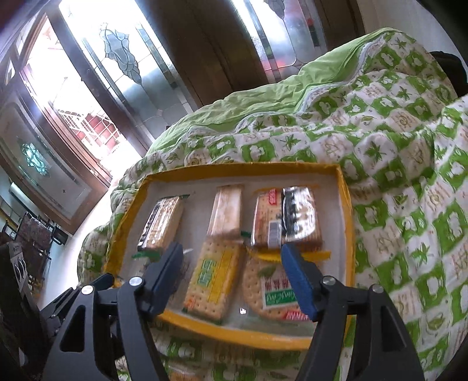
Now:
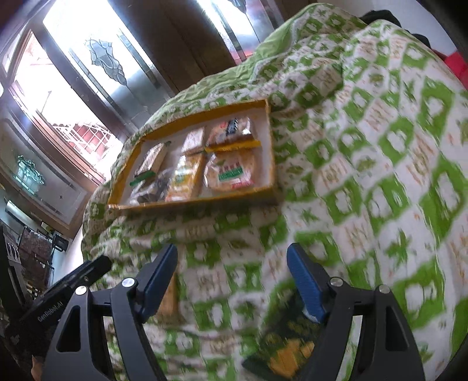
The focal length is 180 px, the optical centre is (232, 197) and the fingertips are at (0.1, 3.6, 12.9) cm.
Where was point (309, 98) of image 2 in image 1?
[391, 178]
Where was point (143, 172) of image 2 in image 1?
[151, 248]
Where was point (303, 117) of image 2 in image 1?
[379, 204]
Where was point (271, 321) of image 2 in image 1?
out of view
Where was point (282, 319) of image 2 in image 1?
out of view
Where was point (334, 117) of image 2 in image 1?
[418, 225]
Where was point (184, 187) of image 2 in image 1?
[212, 295]
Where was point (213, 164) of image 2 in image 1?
[255, 268]
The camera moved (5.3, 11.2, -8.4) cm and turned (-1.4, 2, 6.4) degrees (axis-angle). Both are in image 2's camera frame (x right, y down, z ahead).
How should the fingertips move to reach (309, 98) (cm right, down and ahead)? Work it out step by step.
Match in image 1: (391, 178)
Lens distortion: too large to triangulate
Estimated depth ≈ 23.7 cm
Right of the camera ≈ 12.2 cm
Down from the camera ≈ -15.7 cm
From the fingertips = (right, down, depth) - fingertips = (12.2, -15.7, 23.7) - (0.1, 3.6, 12.9) = (12.1, -19.3, 10.8) cm
Between the fingers? no
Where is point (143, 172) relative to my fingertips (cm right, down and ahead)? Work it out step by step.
Match in image 1: (151, 248)
Lens distortion: too large to triangulate
Estimated depth ≈ 27.8 cm
Right of the camera ≈ -15.2 cm
Down from the camera ≈ -4.2 cm
From the fingertips = (right, down, depth) - fingertips = (-15.2, -4.2, 27.8) - (0.1, 3.6, 12.9) = (-15.3, -7.8, 14.9) cm
Between the fingers? no
